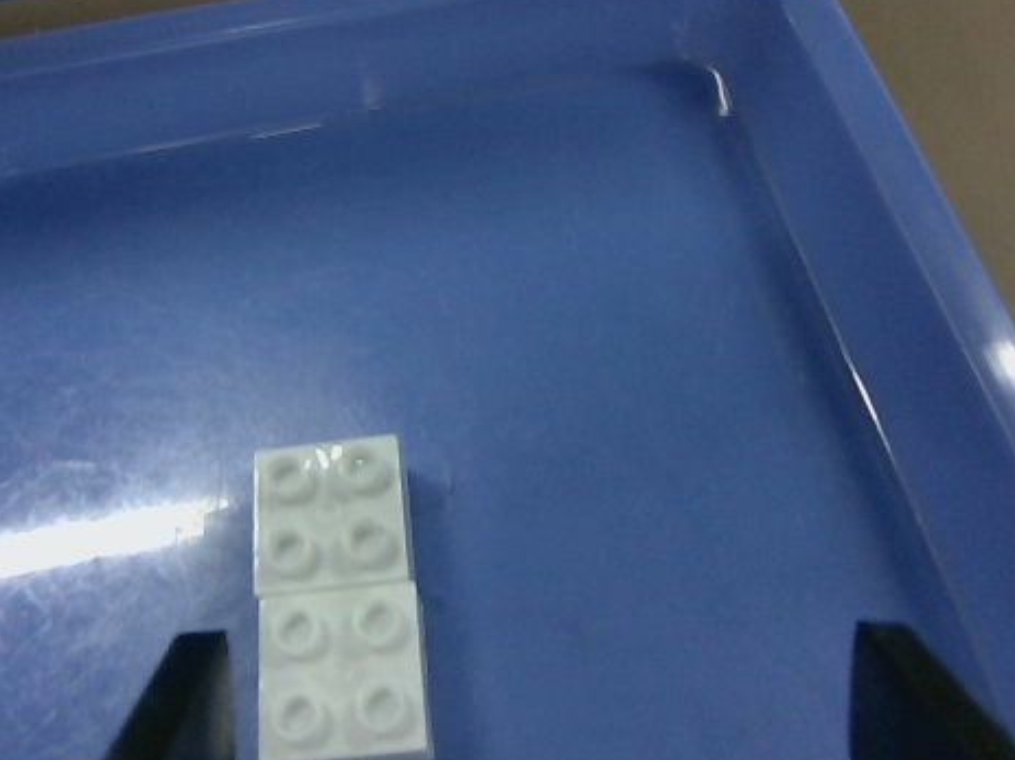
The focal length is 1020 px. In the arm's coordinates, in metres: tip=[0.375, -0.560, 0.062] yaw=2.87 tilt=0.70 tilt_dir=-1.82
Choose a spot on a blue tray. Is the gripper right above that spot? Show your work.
Blue tray: at (590, 220)
Where the gripper would land: (528, 728)
Gap right in the picture ≈ 0.024 m
Gap up in the picture ≈ 0.127 m
Picture right, in the arm's axes = (cos(yaw), sin(yaw)) = (cos(2.87), sin(2.87)) = (-0.963, 0.268)
Picture up, in the arm's axes = (-sin(yaw), cos(yaw)) = (-0.268, -0.963)
Move = gap right × picture right + gap up × picture up = 0.024 × (-0.963, 0.268) + 0.127 × (-0.268, -0.963) = (-0.057, -0.116) m
Target = tip + move = (0.375, -0.560) + (-0.057, -0.116) = (0.318, -0.676) m
Length of the move = √((-0.057)² + (-0.116)²) = 0.129 m
Lined up (within 0.02 m)? 0.129 ≥ 0.02, so no
